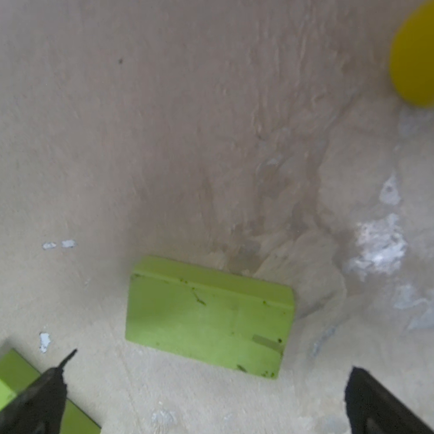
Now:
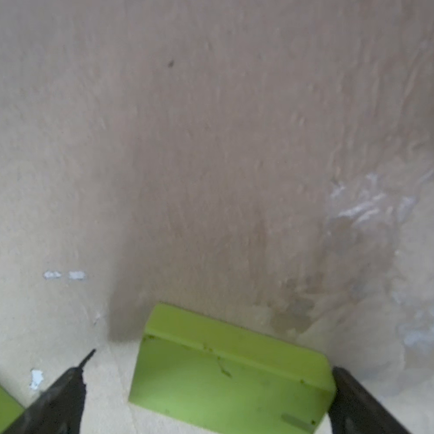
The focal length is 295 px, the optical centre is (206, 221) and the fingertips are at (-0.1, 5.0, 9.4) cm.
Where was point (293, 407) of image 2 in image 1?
[261, 327]
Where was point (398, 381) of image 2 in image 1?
[344, 309]
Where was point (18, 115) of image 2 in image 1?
[14, 117]
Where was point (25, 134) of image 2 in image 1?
[19, 132]
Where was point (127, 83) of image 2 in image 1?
[90, 81]
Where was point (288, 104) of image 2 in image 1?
[212, 78]
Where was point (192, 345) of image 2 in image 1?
[171, 279]
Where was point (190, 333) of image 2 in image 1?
[167, 271]
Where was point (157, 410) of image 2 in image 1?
[149, 344]
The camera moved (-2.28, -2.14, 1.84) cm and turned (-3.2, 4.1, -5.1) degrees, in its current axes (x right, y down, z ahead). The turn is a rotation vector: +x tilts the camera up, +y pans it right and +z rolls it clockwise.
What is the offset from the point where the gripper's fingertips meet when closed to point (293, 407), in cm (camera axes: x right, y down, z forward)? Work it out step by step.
Same point in image 1: (261, 327)
Lens distortion: small
Corrected for the turn = (261, 327) rotated by (3.2, -4.1, 5.1) degrees = (230, 311)
Parallax in y = 311 - 407 = -96 px
Pixels from centre = 311 - 221 = 90 px
Depth = (focal length · move down - pixels from centre · move ahead) / parallax = (295 · (-2.14) - 90 · 1.84) / (-96) = (-631.3 - 165.6) / (-96) = -796.9 / (-96) = 8.3 cm
Right of the camera ≈ 2.5 cm
Down from the camera ≈ 4.9 cm
Offset = (right, down, depth) - fingertips = (2.5, 4.9, 8.3) - (-0.1, 5.0, 9.4) = (2.6, -0.1, -1.1) cm
Would the fingertips close on that exact spot? maybe
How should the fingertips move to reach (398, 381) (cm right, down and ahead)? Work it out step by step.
Same point in image 1: (344, 309)
Lens distortion: small
Corrected for the turn = (344, 309) rotated by (3.2, -4.1, 5.1) degrees = (310, 300)
Parallax in x = 310 - 398 = -88 px
Pixels from centre = 310 - 206 = 104 px
Depth = (focal length · move right - pixels from centre · move ahead) / parallax = (295 · (-2.28) - 104 · 1.84) / (-88) = (-672.6 - 191.36) / (-88) = -863.96 / (-88) = 9.8 cm
Right of the camera ≈ 6.4 cm
Down from the camera ≈ 5.0 cm
Offset = (right, down, depth) - fingertips = (6.4, 5.0, 9.8) - (-0.1, 5.0, 9.4) = (6.5, 0.0, 0.4) cm
Would the fingertips close on that exact spot? no
